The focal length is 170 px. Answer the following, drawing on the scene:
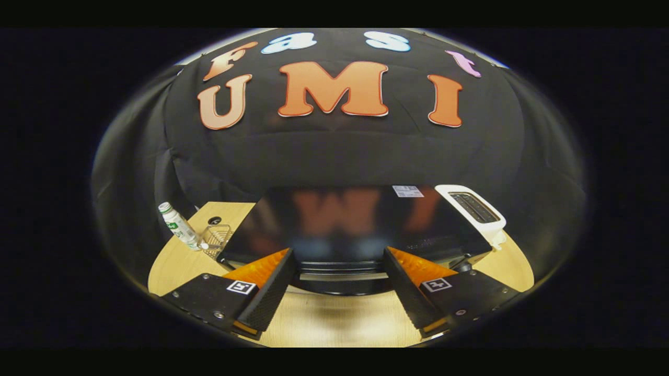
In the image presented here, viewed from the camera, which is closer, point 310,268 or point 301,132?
point 310,268

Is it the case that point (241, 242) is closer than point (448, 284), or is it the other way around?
point (448, 284)

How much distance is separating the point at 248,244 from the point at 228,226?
0.377 m

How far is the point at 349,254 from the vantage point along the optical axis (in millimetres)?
181

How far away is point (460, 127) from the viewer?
0.492 metres

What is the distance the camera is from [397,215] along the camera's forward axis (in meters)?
0.249

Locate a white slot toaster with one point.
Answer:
(475, 209)

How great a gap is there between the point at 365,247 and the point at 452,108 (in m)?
0.645

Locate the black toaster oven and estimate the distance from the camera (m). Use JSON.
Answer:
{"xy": [355, 219], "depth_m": 0.243}

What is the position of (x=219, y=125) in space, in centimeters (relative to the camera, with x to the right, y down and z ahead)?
(-46.5, -30.9, 49.0)

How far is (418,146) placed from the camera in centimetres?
54.9

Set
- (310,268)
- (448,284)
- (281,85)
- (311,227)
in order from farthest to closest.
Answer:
1. (281,85)
2. (311,227)
3. (310,268)
4. (448,284)

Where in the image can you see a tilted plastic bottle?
(180, 227)

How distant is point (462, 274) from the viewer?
73 mm

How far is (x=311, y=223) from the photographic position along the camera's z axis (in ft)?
0.771

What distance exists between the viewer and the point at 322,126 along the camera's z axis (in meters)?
0.518

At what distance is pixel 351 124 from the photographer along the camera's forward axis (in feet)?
1.679

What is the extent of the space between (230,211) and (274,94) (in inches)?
20.12

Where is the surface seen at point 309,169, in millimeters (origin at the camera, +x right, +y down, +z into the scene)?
(-106, -106, 607)

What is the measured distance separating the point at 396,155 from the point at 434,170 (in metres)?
0.182

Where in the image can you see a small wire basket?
(217, 237)
